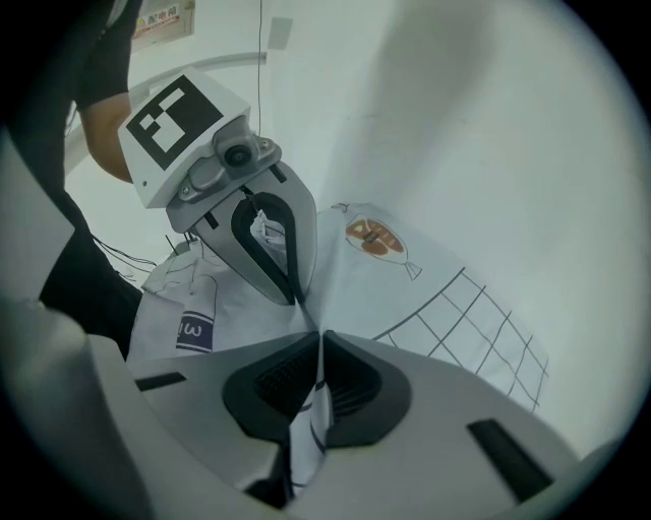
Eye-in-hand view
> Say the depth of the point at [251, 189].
Approximately 11.3 centimeters
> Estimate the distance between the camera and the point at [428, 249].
Approximately 29.6 centimeters
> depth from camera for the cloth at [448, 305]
Approximately 20.1 centimeters
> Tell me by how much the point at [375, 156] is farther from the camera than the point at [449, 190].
Approximately 11.2 centimeters
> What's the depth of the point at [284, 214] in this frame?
Approximately 12.2 centimeters
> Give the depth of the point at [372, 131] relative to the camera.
Approximately 31.5 centimeters
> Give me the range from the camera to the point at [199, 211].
Approximately 10.1 centimeters
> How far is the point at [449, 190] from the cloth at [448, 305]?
Approximately 21.0 centimeters
